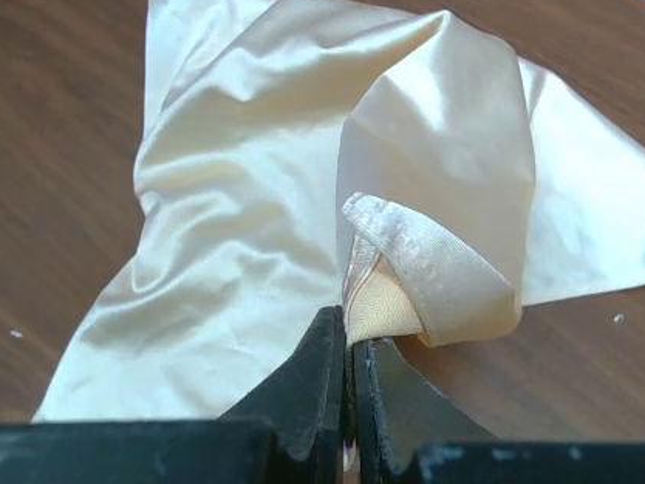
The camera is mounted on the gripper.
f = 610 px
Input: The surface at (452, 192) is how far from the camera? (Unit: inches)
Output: approximately 13.7 in
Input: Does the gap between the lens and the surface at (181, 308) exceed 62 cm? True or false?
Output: false
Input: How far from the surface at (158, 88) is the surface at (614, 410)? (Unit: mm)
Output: approximately 379 mm
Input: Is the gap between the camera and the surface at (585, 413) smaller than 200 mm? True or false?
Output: false
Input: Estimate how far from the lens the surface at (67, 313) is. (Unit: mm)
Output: approximately 406 mm
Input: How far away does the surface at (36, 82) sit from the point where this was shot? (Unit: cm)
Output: approximately 47.4 cm
